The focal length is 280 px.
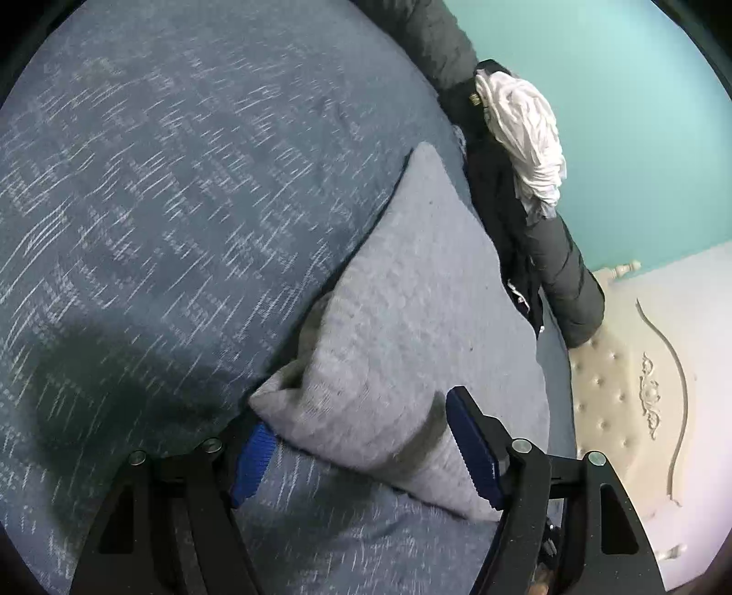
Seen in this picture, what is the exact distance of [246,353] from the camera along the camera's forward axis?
10.4 centimetres

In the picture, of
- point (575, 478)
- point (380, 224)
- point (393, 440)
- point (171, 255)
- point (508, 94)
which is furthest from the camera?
point (508, 94)

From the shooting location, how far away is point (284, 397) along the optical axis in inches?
3.39

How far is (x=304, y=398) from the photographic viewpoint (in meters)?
0.084

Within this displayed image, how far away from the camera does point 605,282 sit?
1054 millimetres

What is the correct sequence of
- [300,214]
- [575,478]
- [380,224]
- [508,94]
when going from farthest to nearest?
[508,94] → [380,224] → [300,214] → [575,478]

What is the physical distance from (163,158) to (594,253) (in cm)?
159.4

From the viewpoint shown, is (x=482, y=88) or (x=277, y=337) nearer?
(x=277, y=337)

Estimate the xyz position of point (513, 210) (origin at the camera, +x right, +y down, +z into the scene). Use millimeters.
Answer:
(300, -201, 488)

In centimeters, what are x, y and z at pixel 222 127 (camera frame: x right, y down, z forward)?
(-7.0, -9.0, 10.4)

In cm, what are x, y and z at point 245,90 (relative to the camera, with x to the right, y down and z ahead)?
(-6.9, -12.6, 11.5)

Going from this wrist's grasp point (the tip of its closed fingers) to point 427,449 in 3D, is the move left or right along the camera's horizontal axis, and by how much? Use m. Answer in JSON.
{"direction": "right", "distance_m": 0.029}

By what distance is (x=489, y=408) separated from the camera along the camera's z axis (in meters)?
0.216

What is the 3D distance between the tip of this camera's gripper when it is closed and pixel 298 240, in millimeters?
76

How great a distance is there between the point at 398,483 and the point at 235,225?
0.478 ft

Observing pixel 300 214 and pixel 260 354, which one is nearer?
pixel 260 354

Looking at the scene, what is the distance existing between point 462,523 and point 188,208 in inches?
10.93

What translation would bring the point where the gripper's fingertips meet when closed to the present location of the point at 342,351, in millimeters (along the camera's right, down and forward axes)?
(-7, -21, -37)

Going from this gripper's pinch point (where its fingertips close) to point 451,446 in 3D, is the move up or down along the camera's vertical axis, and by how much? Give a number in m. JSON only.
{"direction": "down", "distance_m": 0.034}

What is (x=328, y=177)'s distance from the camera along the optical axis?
0.157 m

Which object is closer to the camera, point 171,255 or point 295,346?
point 171,255

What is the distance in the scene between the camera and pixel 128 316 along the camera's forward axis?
68 millimetres

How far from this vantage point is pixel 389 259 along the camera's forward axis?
0.146m

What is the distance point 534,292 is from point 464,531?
46.8 cm

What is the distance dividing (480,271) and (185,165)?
26.3 cm

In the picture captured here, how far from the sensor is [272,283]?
0.119 metres

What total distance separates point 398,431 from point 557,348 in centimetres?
105.5
